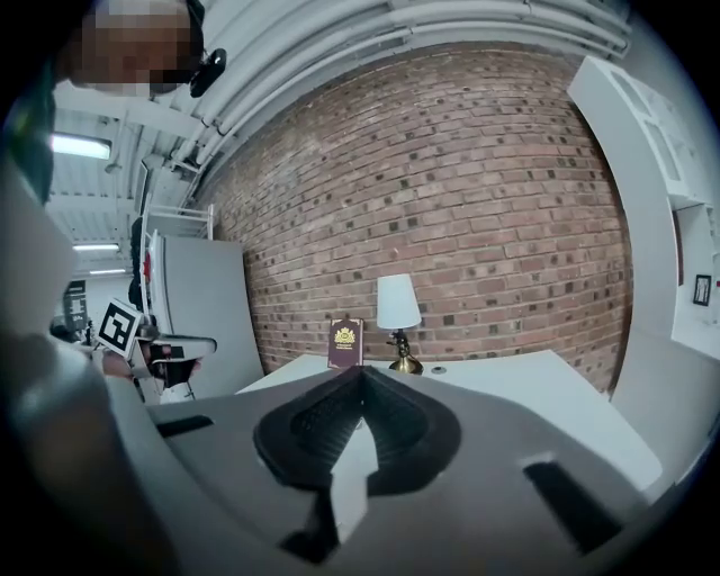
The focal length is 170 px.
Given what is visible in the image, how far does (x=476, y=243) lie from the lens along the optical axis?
1.860ft

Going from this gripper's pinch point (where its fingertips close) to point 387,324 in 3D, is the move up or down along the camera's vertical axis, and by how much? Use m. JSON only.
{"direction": "down", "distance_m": 0.083}

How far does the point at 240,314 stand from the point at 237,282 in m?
0.203

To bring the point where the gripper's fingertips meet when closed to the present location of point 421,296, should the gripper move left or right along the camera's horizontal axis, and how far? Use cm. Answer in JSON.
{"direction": "right", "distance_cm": 24.5}

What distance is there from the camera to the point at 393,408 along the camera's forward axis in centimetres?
7.3

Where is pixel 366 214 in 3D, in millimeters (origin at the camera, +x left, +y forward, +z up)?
(-17, 727, 308)

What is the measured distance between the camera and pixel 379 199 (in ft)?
2.288

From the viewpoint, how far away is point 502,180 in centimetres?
49.5

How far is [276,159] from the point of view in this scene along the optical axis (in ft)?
3.056

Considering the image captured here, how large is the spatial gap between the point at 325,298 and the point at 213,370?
2.552ft

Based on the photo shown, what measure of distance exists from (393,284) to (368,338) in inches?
13.31

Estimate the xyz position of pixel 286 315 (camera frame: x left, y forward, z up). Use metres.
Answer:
(0.459, 0.964, -0.195)

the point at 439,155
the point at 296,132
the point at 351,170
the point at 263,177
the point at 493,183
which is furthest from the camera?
the point at 263,177

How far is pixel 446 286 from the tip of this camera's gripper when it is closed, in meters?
0.618

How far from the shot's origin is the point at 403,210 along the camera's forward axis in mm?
664

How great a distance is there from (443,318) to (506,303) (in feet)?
0.845

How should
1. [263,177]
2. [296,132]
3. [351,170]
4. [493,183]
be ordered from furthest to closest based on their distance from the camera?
[263,177] → [296,132] → [351,170] → [493,183]

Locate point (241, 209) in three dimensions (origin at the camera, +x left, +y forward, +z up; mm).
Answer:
(946, 1103, 574)

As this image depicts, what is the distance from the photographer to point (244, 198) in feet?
3.555

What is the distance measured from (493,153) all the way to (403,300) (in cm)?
71.7

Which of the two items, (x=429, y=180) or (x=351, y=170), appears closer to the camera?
(x=429, y=180)

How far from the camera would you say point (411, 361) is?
0.604 metres

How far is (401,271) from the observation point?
0.689 meters

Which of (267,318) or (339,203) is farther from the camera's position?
(267,318)

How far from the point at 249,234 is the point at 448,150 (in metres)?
1.297

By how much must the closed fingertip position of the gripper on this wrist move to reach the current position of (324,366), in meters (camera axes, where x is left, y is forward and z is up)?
(0.176, 0.654, -0.347)
